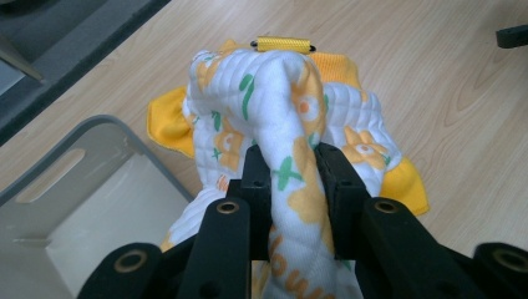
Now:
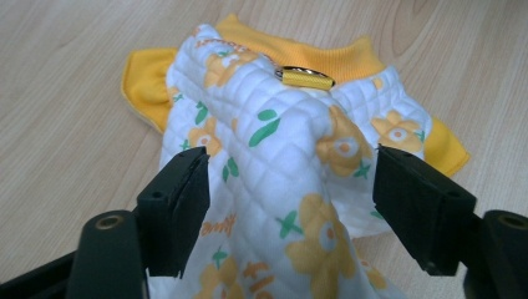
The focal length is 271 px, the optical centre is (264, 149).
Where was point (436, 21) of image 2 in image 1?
[487, 96]
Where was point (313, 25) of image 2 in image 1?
[410, 86]
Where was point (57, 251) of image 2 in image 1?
hidden
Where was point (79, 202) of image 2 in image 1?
hidden
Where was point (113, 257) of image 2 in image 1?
on the gripper
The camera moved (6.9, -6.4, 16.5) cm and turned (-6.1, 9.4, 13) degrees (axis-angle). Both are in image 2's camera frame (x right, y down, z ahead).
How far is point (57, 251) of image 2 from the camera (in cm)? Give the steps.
In image 1: hidden, so can't triangulate
Depth ≈ 16.7 cm
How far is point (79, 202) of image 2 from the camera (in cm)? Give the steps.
In image 1: hidden, so can't triangulate
Depth ≈ 17.3 cm
